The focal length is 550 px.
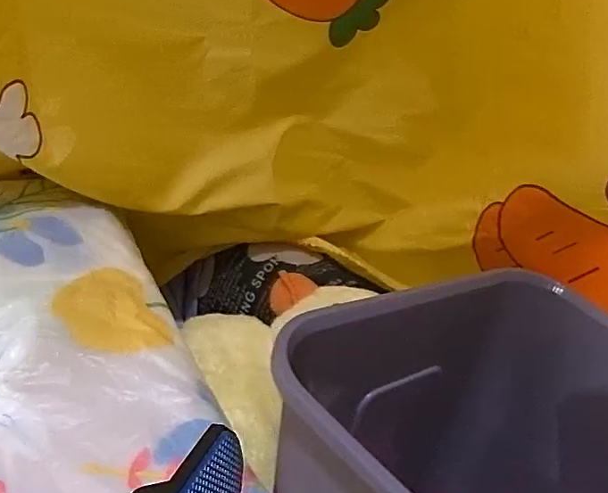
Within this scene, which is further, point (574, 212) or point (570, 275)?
point (570, 275)

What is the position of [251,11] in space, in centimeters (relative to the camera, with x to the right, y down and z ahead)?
(-5.1, -19.1, 41.6)

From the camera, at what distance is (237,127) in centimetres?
46.7

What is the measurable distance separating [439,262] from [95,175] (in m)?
0.33

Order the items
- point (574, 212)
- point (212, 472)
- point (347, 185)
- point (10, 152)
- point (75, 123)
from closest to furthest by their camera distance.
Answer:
1. point (212, 472)
2. point (10, 152)
3. point (75, 123)
4. point (574, 212)
5. point (347, 185)

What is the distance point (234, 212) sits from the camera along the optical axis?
497 mm

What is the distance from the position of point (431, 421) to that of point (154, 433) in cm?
19.4

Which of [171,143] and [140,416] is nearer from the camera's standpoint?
[140,416]

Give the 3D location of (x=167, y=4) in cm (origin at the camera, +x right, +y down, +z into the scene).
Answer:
(-11.3, -18.3, 38.2)

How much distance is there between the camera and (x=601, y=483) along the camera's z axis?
0.31 m

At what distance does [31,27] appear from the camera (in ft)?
1.01

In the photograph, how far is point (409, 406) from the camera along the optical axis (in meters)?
0.33

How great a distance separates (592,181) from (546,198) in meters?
0.04

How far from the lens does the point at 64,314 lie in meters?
0.30

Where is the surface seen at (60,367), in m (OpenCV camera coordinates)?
(-0.137, 0.062, 0.272)

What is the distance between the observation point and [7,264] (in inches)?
12.51

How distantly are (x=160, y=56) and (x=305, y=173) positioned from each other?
0.18m

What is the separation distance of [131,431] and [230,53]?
0.30 m

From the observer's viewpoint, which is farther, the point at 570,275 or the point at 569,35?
the point at 570,275

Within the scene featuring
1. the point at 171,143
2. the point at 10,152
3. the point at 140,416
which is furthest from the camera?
the point at 171,143

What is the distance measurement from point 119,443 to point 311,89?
1.128 feet

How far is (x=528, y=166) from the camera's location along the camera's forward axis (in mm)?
427

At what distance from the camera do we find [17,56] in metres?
0.30
